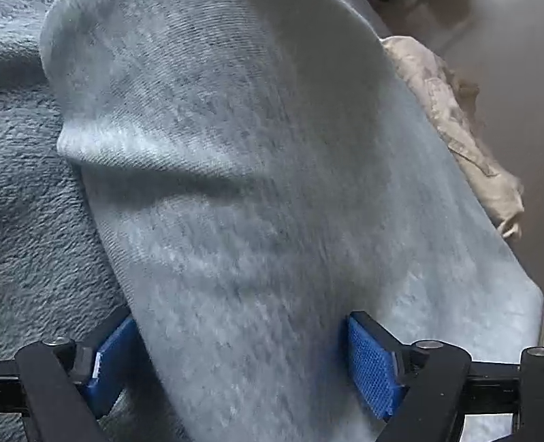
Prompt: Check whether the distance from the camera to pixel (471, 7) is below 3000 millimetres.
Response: Yes

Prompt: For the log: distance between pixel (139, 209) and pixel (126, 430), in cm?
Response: 6.1 centimetres

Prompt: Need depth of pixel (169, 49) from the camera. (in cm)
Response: 14.0 centimetres

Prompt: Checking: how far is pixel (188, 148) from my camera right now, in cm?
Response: 13.3 centimetres

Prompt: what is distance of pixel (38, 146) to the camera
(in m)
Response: 0.156 metres

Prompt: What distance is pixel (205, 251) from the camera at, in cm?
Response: 13.3 centimetres

